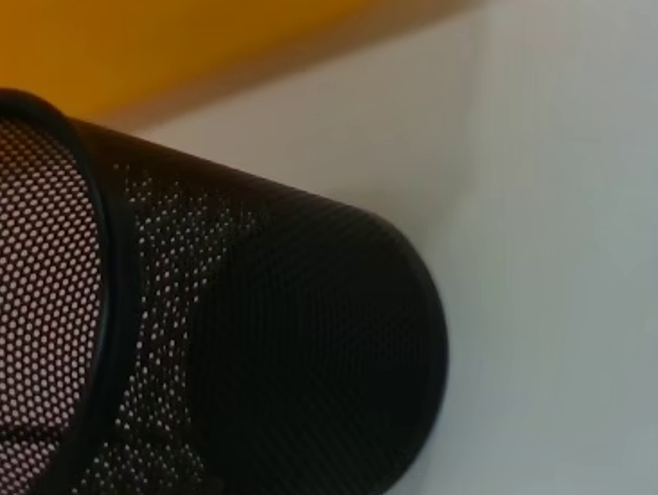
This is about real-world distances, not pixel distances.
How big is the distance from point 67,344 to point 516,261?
0.337 feet

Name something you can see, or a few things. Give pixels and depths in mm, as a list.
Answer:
- trash can wall (304, 355): 215 mm

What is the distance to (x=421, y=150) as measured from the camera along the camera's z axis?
0.889ft

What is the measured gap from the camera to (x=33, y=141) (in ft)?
0.713

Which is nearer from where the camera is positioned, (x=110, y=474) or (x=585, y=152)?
(x=110, y=474)

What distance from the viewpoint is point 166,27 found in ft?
0.931

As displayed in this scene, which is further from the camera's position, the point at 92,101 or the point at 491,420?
the point at 92,101

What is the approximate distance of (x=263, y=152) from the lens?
304 mm

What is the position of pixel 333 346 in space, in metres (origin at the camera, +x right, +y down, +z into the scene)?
(0.001, 0.020, 0.222)

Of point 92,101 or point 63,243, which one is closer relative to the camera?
point 63,243

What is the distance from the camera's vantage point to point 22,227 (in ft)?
0.785

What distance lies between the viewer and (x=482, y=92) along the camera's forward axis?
0.262 meters

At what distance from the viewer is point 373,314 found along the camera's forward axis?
0.235 metres

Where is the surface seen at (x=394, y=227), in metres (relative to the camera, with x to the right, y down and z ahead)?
(0.016, -0.005, 0.270)

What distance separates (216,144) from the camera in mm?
315

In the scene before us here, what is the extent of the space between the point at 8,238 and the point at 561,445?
12.7cm

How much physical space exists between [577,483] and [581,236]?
5.4 cm

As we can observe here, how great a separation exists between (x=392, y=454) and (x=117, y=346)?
91 millimetres
